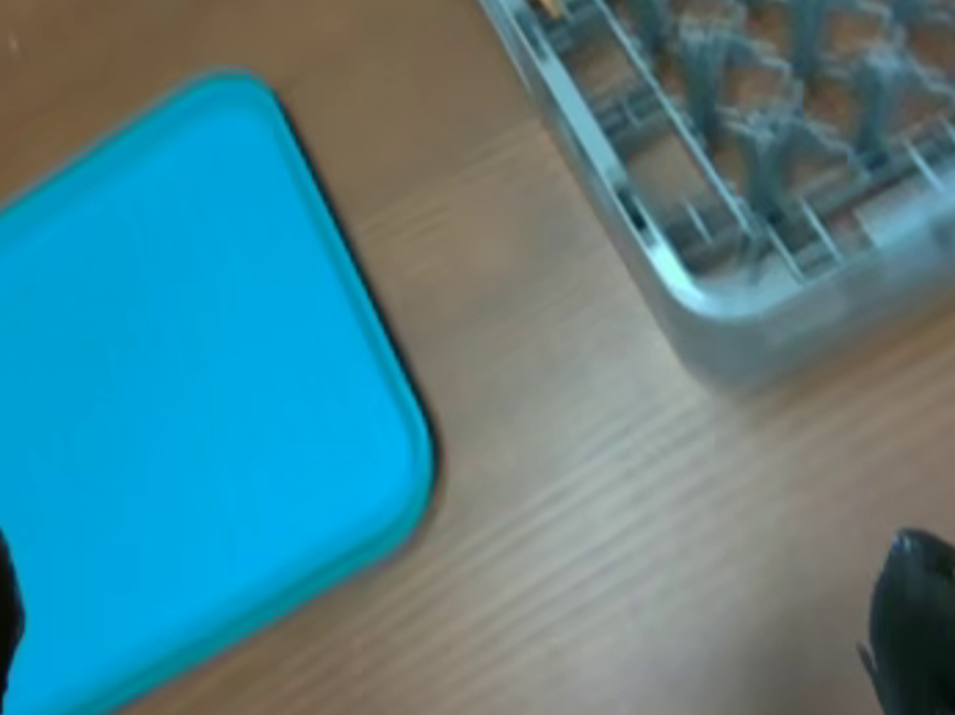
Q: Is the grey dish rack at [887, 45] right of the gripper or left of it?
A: right
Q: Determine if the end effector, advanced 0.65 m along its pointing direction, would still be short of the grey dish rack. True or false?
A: False.
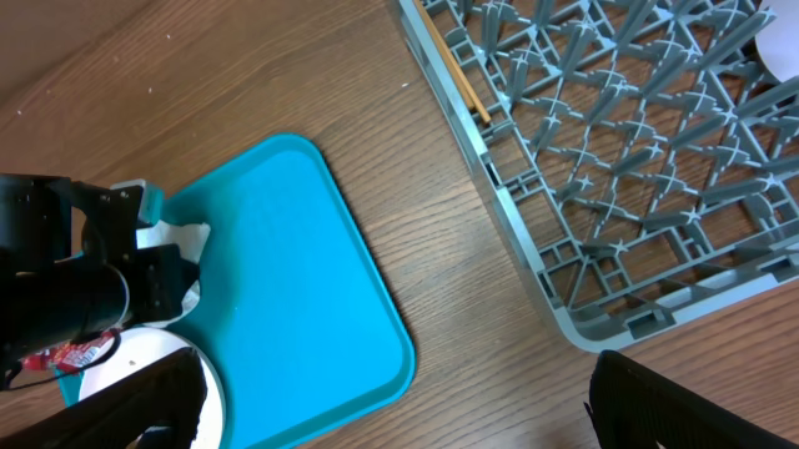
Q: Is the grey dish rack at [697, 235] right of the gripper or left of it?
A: right
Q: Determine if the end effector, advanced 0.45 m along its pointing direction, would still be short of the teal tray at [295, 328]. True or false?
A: False.
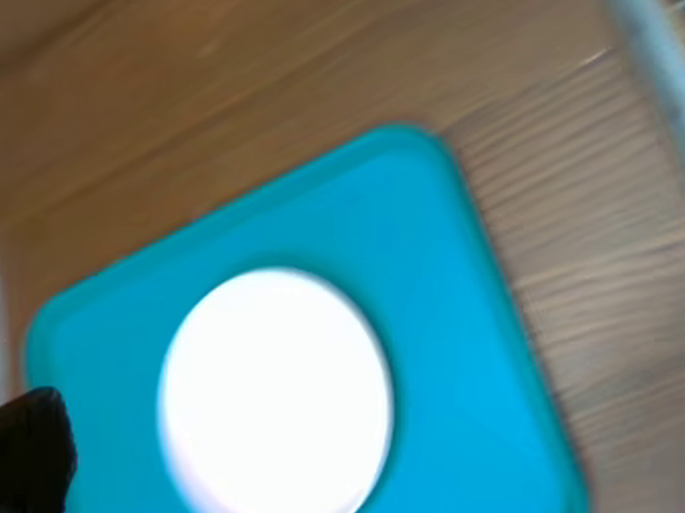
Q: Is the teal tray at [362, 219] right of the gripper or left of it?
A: left
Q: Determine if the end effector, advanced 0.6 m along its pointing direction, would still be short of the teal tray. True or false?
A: False.
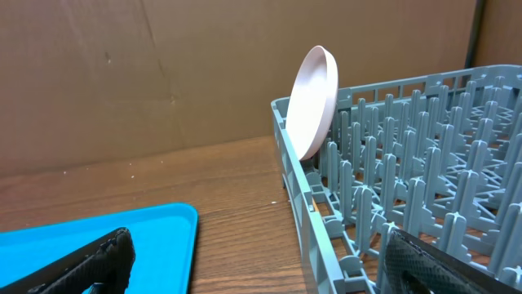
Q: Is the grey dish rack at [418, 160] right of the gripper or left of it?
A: right
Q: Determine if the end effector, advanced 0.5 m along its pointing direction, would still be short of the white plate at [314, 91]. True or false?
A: False.
